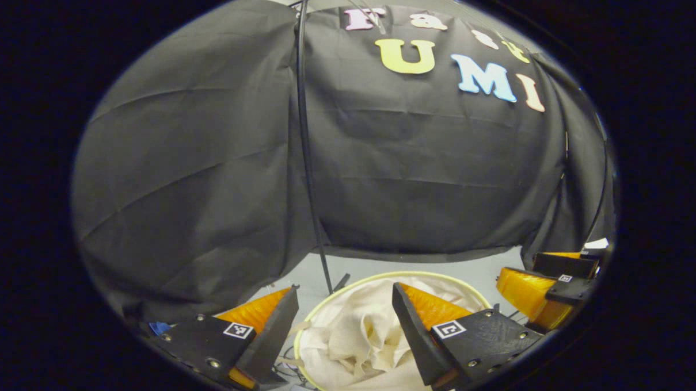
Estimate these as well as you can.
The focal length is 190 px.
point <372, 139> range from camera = 84.4cm
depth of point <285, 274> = 99.3cm
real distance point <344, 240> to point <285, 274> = 45.7cm
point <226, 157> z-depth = 61.9cm
